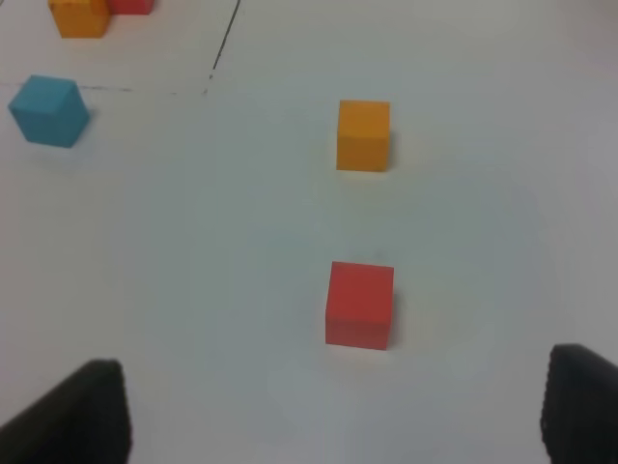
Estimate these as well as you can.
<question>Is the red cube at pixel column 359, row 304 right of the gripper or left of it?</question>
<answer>right</answer>
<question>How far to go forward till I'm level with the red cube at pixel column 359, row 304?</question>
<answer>193 mm</answer>
